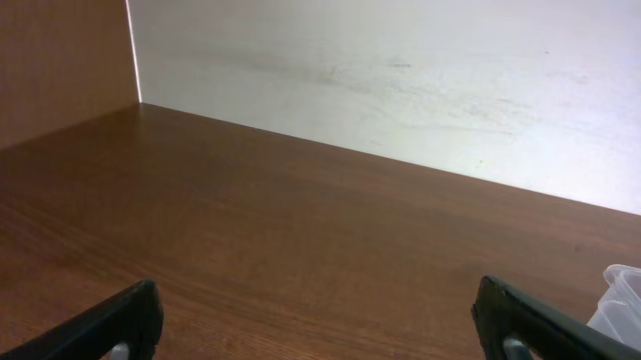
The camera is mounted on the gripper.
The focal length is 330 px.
[request] Need the farther of the tub at pixel <621, 291> and the spot at <289, 156> from the camera.
[reply] The spot at <289, 156>.
[request] Need the farther of the spot at <16, 182> and the spot at <481, 73> from the camera.
[reply] The spot at <481, 73>.
[request] Need the farther of the spot at <239, 123> and the spot at <486, 138> from the camera.
[reply] The spot at <239, 123>.
[request] Need the farther of the spot at <280, 67> and the spot at <466, 316> from the camera.
[reply] The spot at <280, 67>.
